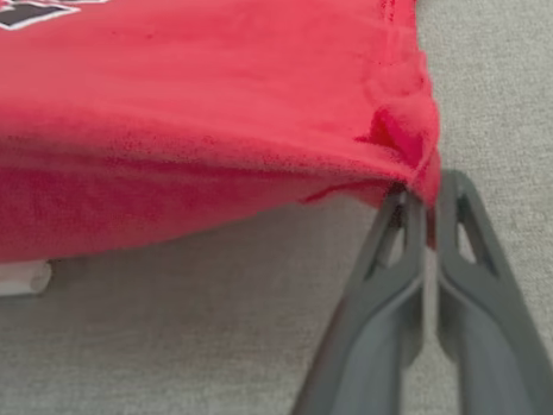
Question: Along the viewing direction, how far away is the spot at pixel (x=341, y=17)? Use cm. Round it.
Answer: 26 centimetres

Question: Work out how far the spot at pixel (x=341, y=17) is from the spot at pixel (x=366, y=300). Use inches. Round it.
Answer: 8 inches

